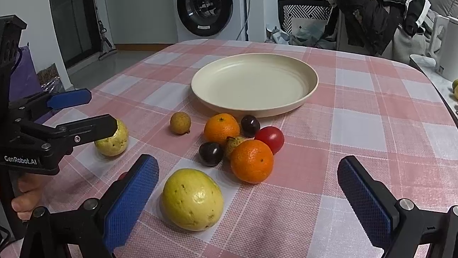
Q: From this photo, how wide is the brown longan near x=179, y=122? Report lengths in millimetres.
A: Maybe 29 mm.
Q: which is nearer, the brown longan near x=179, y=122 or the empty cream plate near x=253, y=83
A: Going with the brown longan.
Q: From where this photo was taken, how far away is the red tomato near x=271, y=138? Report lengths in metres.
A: The depth is 0.227 m.
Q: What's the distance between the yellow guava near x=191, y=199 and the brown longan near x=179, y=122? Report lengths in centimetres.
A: About 13.7 cm apart.
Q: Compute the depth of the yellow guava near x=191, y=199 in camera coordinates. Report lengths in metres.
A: Close to 0.145 m.
